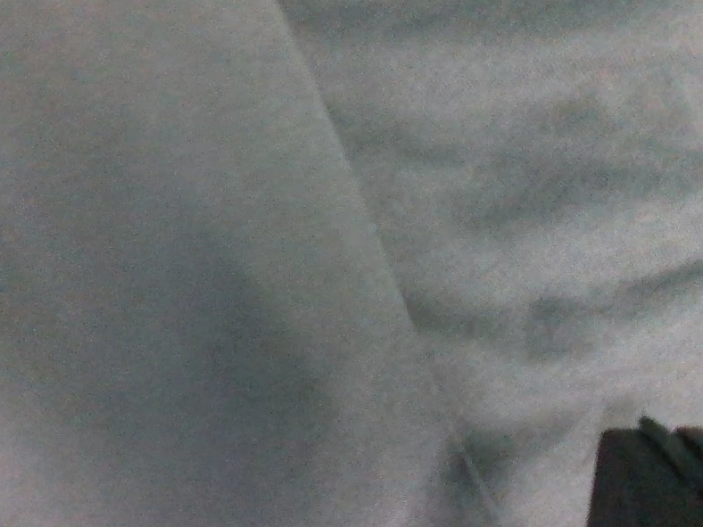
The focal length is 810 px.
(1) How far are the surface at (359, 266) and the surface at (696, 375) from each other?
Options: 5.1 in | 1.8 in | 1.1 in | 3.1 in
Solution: 3.1 in
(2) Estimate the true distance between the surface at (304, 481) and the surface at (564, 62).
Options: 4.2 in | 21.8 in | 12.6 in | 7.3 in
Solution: 4.2 in
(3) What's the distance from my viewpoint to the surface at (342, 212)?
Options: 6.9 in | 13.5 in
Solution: 6.9 in
